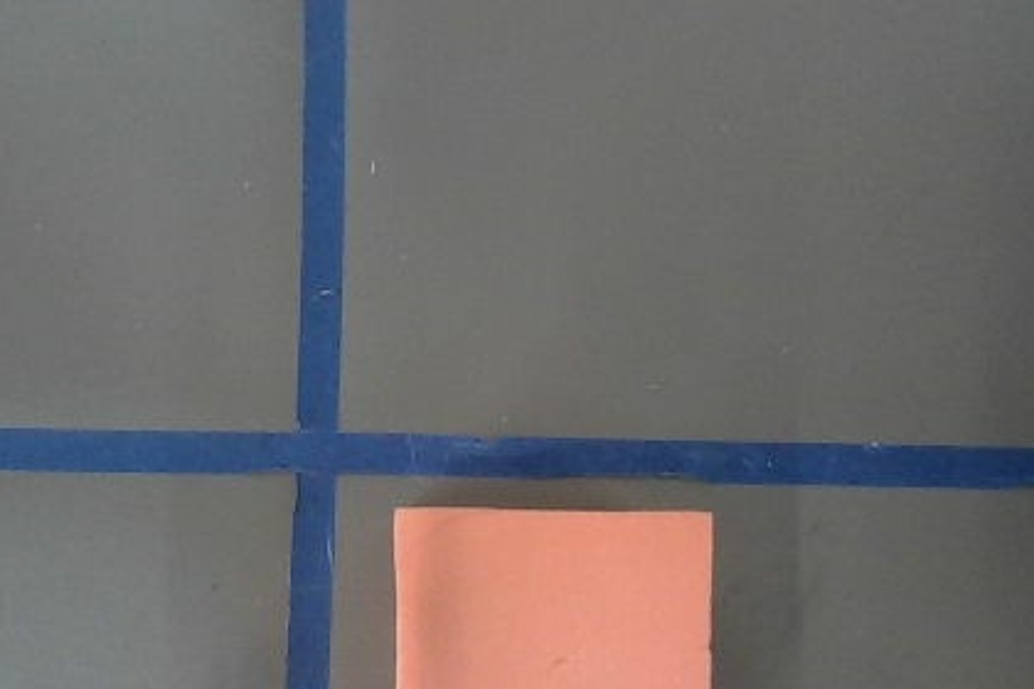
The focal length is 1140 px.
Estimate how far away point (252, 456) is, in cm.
26.3
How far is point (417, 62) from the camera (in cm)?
26.5
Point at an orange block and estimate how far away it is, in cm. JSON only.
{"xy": [552, 682], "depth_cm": 20.5}
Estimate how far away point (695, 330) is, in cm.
26.2
